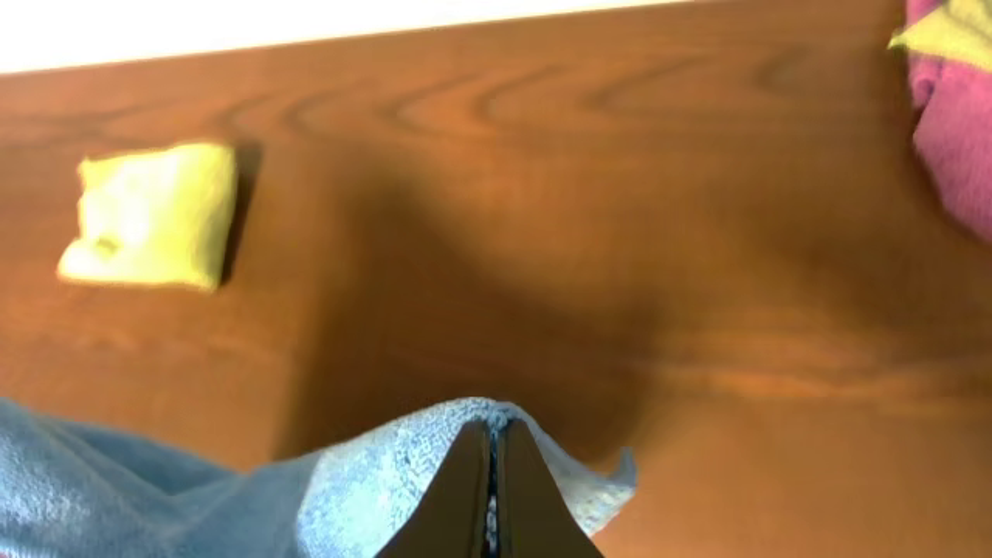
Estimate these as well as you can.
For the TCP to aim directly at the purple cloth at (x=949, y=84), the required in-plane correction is 31.1 cm to the right and 4.9 cm up.
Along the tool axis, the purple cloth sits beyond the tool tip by 29.5 cm.
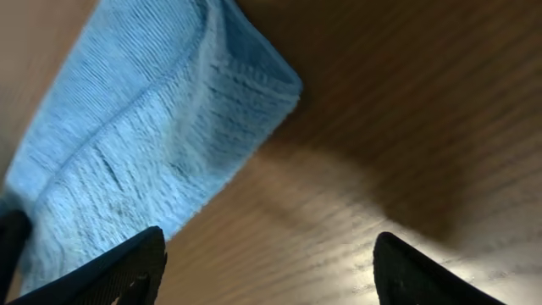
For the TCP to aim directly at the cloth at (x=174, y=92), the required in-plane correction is 4.9 cm to the left and 4.0 cm up.
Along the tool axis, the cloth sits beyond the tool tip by 6.9 cm.
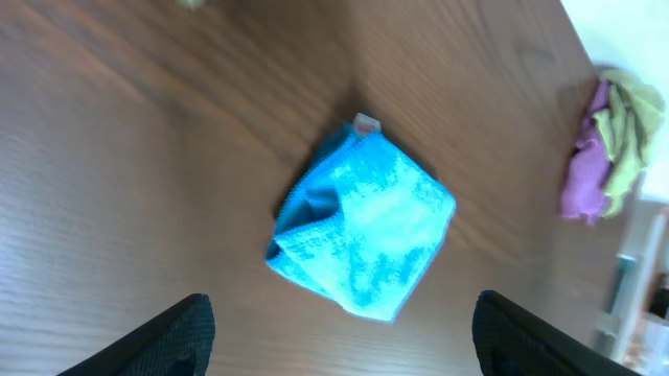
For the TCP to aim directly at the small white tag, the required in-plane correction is 1.9 cm to the right and 0.2 cm up.
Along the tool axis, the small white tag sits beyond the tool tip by 19.2 cm.
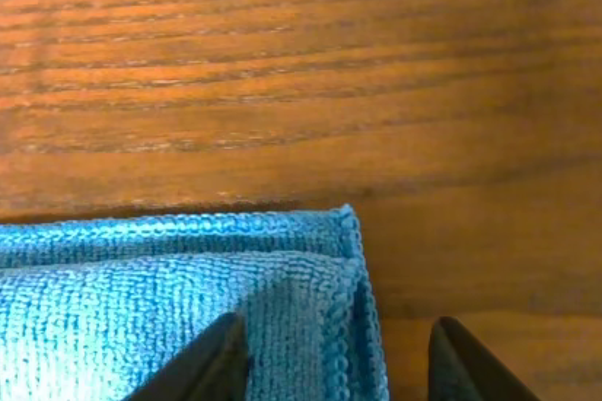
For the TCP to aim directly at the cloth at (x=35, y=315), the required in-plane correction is 6.2 cm to the left and 0.5 cm up.
